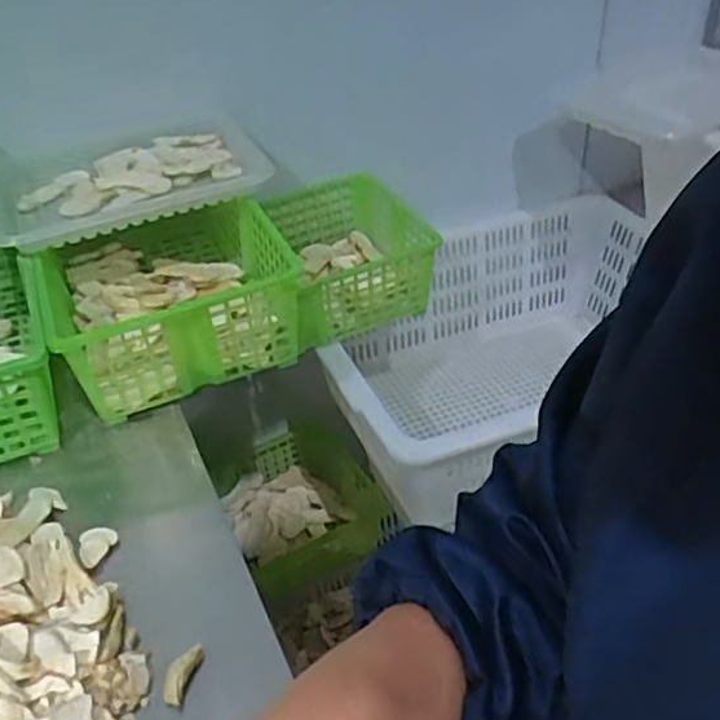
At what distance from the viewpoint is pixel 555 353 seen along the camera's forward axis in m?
1.222

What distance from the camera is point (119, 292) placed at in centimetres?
75.7

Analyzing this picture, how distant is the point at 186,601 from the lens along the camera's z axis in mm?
513

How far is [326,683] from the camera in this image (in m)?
0.325

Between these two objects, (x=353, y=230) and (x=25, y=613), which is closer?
(x=25, y=613)

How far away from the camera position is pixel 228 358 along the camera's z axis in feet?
2.205

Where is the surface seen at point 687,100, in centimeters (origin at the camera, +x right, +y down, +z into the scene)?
(47.1, -37.4, 107.8)

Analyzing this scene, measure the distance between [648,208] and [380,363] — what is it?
460 millimetres

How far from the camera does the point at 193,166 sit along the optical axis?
2.566ft

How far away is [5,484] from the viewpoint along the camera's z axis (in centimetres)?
61.1

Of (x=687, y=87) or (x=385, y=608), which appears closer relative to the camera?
(x=385, y=608)

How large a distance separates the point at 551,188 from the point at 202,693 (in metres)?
0.913

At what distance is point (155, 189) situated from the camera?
754 mm

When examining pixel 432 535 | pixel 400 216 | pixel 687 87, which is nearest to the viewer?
pixel 432 535

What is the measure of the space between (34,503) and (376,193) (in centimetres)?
58.5

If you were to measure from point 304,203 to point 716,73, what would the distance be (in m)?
0.639

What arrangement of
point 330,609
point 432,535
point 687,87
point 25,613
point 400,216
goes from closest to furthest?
point 432,535 < point 25,613 < point 400,216 < point 687,87 < point 330,609

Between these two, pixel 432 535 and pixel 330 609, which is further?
pixel 330 609

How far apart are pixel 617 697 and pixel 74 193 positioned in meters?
0.723

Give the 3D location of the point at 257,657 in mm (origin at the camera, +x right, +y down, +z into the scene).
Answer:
(-66, 191, 480)

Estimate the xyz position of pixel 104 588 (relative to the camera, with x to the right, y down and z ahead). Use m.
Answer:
(-0.173, 0.154, 0.502)

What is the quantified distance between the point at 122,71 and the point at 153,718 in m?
0.440

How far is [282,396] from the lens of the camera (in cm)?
114.8
